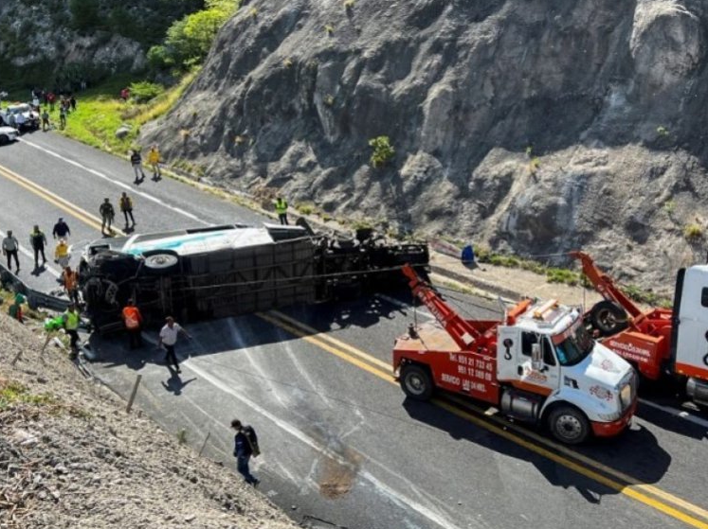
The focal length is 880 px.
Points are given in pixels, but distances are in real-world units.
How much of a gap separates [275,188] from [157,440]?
58.8 feet

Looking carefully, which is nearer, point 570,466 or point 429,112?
point 570,466

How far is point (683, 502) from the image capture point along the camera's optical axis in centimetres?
1501

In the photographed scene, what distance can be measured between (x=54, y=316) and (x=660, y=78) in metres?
19.0

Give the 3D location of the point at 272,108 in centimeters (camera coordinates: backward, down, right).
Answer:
(-3524, -626, -326)

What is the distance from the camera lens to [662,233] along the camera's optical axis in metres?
24.4

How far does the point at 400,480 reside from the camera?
15994 mm

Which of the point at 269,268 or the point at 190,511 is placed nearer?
the point at 190,511

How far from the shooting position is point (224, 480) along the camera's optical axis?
1509 centimetres

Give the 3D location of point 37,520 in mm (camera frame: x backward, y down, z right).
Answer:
(-11766, 3389, -4177)

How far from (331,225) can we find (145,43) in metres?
28.4

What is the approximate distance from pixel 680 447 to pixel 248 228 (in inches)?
515

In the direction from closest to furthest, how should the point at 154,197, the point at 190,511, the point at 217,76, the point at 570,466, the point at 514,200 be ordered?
the point at 190,511 → the point at 570,466 → the point at 514,200 → the point at 154,197 → the point at 217,76

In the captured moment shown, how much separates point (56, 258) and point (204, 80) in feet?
52.9

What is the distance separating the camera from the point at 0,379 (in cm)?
1515

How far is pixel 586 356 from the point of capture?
55.6 ft

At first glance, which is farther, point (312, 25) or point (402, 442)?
point (312, 25)

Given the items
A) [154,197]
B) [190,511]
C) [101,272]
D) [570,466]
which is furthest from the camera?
[154,197]

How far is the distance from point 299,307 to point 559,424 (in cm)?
901

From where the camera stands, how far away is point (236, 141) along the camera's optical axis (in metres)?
35.6

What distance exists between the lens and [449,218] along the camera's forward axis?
28.1m

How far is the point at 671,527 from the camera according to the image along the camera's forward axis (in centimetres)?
1441

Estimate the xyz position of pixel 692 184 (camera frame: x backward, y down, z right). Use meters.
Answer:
(-24.88, -2.29, 9.62)
